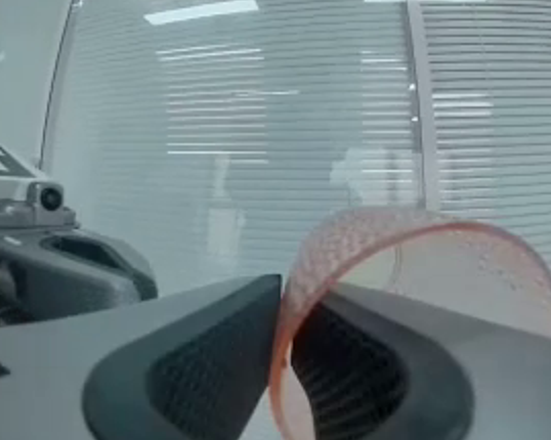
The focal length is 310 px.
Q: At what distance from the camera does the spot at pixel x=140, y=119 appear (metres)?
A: 0.786 m
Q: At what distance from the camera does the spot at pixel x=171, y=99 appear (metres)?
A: 0.758 m
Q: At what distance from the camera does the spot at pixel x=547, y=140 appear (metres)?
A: 0.549 m
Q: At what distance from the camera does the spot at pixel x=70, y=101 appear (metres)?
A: 0.841 m
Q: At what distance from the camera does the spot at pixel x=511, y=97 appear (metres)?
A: 0.560 m
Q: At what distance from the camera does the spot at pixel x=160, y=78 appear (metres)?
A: 0.760 m
